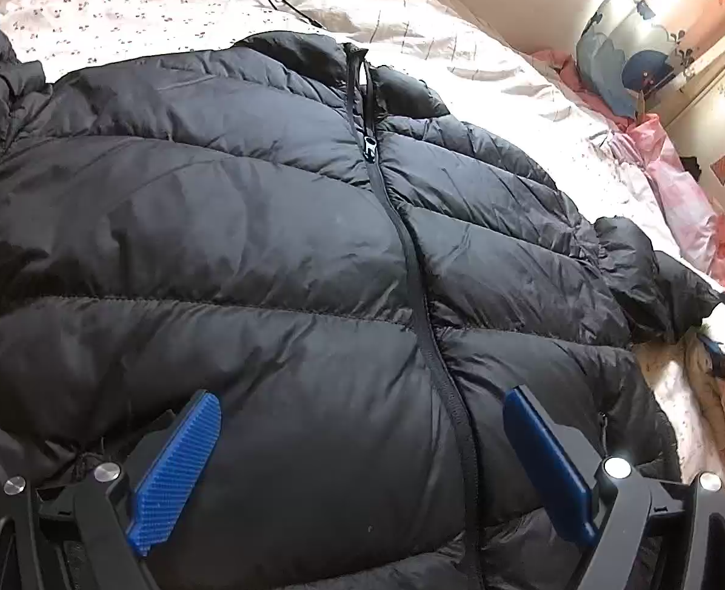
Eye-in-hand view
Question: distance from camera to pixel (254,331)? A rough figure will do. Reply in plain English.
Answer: 142 mm.

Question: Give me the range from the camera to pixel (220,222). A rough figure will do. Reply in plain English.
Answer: Looks like 153 mm.

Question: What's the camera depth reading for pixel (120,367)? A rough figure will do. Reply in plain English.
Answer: I'd estimate 107 mm.

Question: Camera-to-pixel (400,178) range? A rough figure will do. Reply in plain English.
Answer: 238 mm.

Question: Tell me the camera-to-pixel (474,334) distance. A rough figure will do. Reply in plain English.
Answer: Pixel (474,334) sits about 193 mm away.

